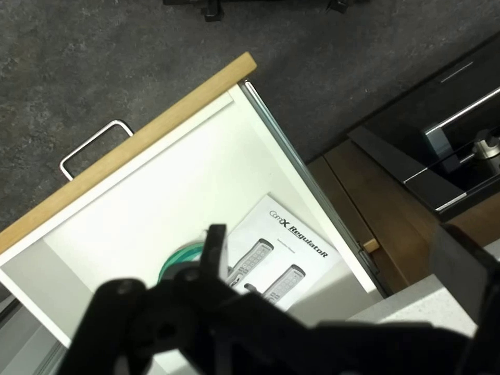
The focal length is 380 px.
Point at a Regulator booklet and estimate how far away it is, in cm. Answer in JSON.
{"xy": [279, 255], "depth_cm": 56.3}
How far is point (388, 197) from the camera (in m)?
0.687
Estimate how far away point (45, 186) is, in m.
1.402
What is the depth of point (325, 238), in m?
0.549
